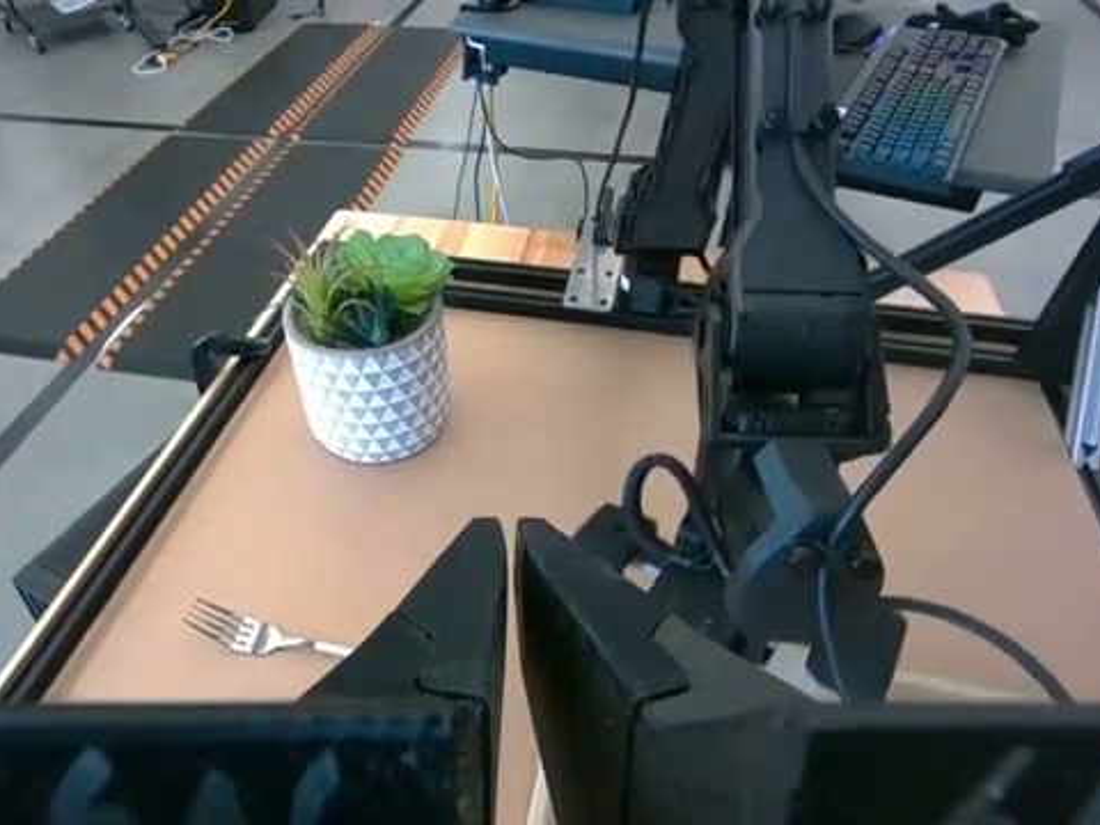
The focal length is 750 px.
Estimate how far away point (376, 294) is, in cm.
63.5
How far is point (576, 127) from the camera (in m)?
3.389
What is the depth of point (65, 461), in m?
1.997
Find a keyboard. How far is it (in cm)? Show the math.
Pixel: (917, 95)
Edges: (852, 87), (971, 128)
Apparent span = √((971 - 852)² + (128 - 87)²) = 126 px
Physical span ≈ 20.0 cm
Depth = focal length · physical span / apparent span = 750 · 20.0 / 126 = 119.0 cm
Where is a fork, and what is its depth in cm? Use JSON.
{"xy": [239, 631], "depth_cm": 55.8}
